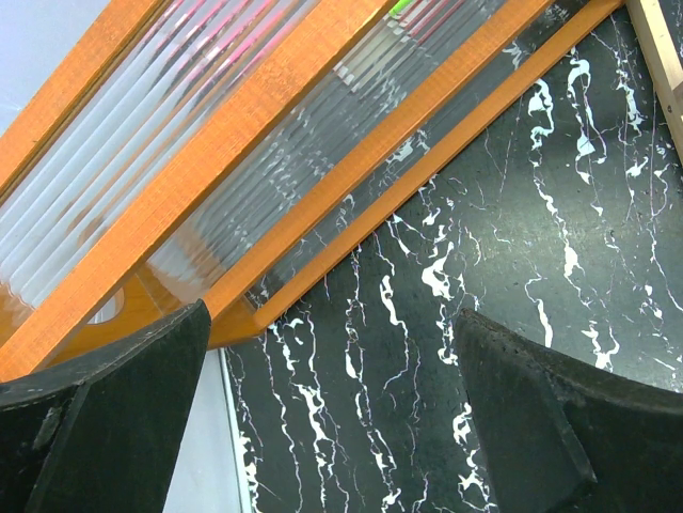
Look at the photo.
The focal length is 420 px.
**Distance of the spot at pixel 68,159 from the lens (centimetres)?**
~21.0 cm.

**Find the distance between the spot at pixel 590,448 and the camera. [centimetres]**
~6.9 cm.

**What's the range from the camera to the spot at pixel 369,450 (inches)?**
~17.3 in.

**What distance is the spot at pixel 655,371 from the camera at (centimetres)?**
~36.8 cm.

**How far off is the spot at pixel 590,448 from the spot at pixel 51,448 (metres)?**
~0.089 m.

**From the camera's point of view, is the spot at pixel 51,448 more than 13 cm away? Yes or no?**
No.

